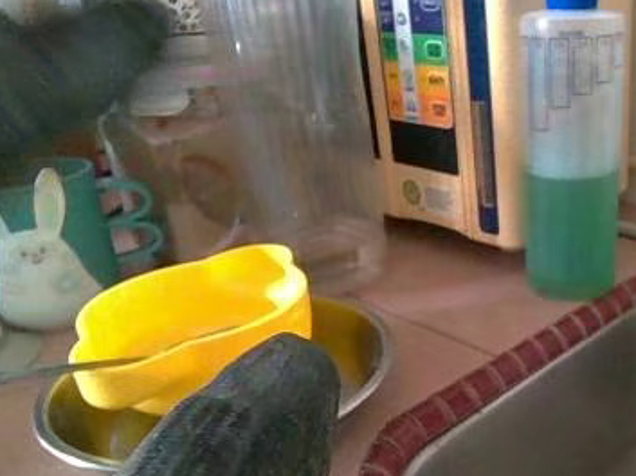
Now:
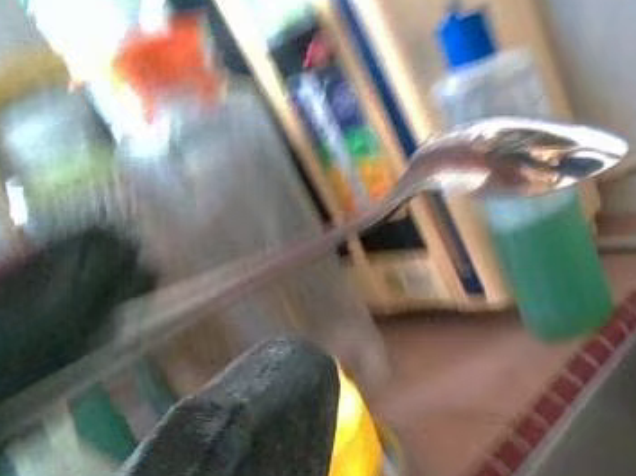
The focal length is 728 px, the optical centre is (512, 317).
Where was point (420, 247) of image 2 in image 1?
[451, 165]
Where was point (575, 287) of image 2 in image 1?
[587, 253]
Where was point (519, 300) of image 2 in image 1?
[530, 247]
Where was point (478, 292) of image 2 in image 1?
[492, 227]
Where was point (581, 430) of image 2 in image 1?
[551, 384]
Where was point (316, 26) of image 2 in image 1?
out of view
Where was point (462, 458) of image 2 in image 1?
[436, 372]
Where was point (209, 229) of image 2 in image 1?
[260, 74]
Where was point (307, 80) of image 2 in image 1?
out of view
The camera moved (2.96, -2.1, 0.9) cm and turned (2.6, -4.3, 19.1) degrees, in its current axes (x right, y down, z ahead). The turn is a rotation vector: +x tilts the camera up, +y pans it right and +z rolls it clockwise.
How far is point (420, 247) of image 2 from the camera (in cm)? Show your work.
In image 1: (451, 165)
Lens distortion: small
Corrected for the turn = (451, 165) rotated by (-2.6, 4.3, -19.1) degrees = (465, 218)
Parallax in x = 465 - 420 = 45 px
Pixels from centre = 465 - 512 = -47 px
Depth = (focal length · move right - pixels from centre · move ahead) / parallax = (728 · 2.96 - (-47) · 0.9) / 45 = (2154.88 - (-42.3)) / 45 = 2197.18 / 45 = 48.8 cm
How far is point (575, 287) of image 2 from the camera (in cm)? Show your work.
In image 1: (587, 253)
Lens distortion: small
Corrected for the turn = (587, 253) rotated by (-2.6, 4.3, -19.1) degrees = (621, 255)
Parallax in x = 621 - 575 = 46 px
Pixels from centre = 621 - 512 = 109 px
Depth = (focal length · move right - pixels from centre · move ahead) / parallax = (728 · 2.96 - 109 · 0.9) / 46 = (2154.88 - 98.1) / 46 = 2056.78 / 46 = 44.7 cm
